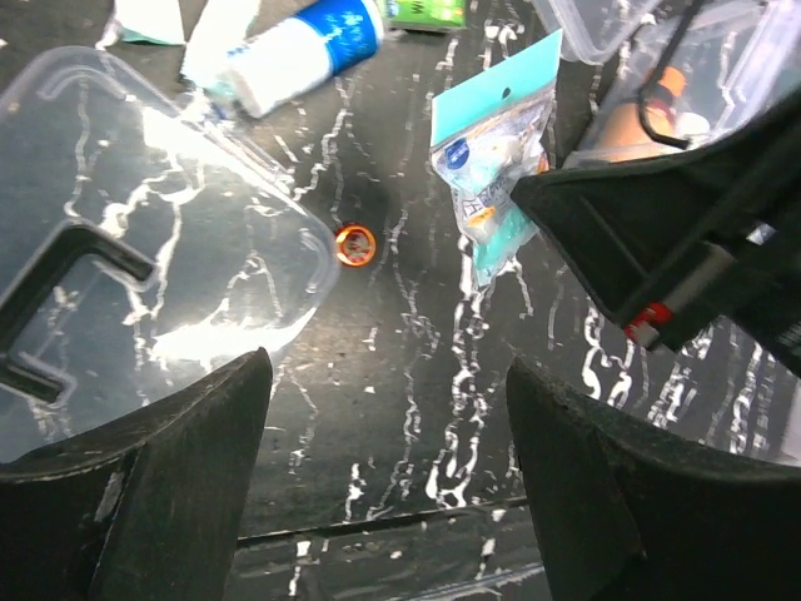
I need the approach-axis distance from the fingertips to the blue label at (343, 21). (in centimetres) approximately 17.9 cm
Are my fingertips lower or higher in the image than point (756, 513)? higher
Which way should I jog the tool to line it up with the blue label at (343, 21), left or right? left
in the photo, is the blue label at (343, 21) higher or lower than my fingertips higher
